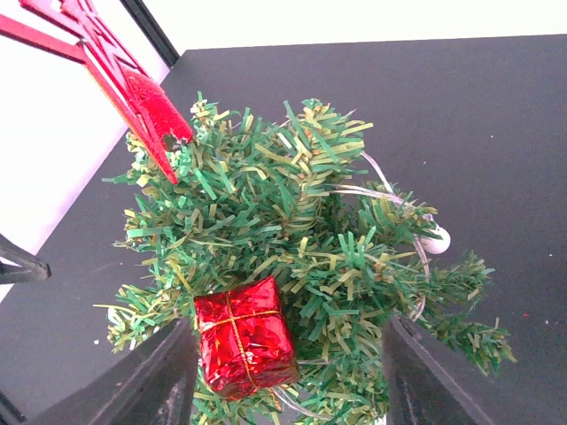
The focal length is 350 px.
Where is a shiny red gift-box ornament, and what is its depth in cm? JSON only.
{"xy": [246, 349], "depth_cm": 11.8}
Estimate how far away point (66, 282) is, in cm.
54.6
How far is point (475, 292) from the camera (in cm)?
17.4
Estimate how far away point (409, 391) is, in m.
0.06
